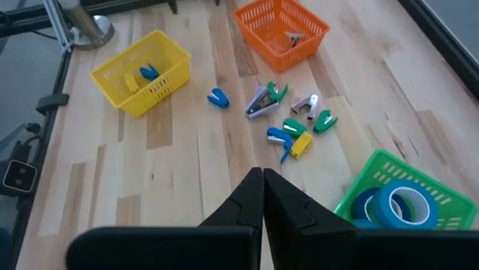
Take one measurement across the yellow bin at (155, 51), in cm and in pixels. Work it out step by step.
True span ≈ 11.8 cm
Opposite edges: (127, 48), (163, 98)
Span in the image = √((163 − 127)² + (98 − 48)²) = 62 px
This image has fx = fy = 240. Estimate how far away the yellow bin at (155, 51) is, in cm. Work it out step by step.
Depth = focal length × true span ÷ span in the image = 240 × 11.8 ÷ 62 = 45.7 cm
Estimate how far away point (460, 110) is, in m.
0.373
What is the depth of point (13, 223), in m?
0.371
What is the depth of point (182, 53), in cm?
43.2
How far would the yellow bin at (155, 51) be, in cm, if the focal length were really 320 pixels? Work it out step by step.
Depth = focal length × true span ÷ span in the image = 320 × 11.8 ÷ 62 = 60.9 cm
